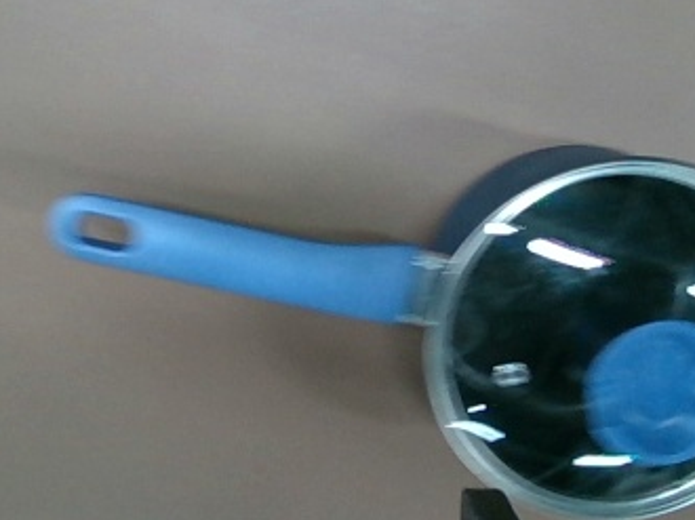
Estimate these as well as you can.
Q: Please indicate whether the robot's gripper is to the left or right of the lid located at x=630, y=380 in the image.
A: left
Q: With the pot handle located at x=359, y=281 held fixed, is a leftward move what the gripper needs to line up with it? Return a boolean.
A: false
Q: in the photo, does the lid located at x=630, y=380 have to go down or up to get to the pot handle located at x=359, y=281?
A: up
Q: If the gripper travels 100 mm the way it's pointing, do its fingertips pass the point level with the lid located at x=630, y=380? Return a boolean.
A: false
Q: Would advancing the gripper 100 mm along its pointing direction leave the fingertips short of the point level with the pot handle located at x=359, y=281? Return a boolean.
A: true
